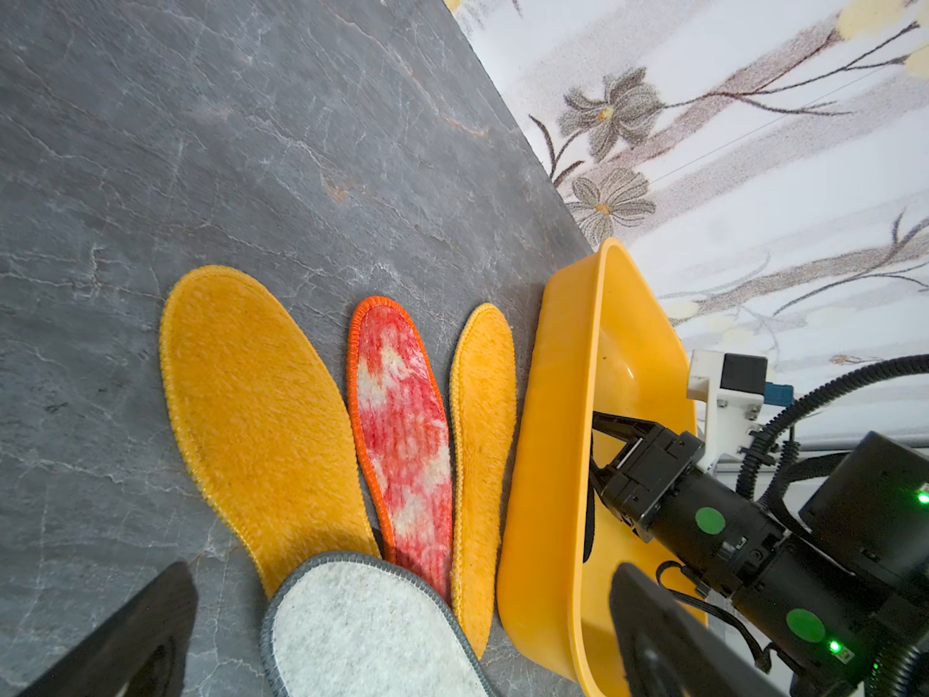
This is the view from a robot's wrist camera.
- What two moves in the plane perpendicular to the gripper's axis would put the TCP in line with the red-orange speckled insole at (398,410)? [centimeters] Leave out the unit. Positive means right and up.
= (-0.5, -5.1)
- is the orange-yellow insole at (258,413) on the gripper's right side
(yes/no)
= No
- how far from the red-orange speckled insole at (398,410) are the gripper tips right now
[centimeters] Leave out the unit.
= 15.3
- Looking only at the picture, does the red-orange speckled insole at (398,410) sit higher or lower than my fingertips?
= Higher
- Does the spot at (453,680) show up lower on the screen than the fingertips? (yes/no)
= Yes
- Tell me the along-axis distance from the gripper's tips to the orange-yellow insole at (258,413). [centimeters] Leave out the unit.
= 9.6
